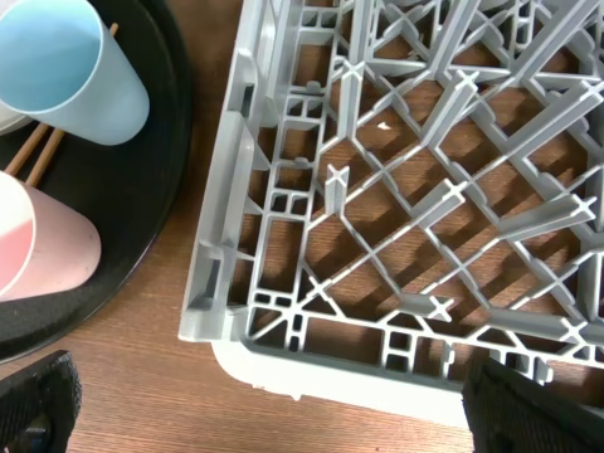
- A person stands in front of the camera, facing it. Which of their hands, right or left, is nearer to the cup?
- right
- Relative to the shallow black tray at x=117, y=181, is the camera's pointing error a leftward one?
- no
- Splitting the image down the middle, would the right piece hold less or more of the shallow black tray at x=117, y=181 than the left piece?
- less
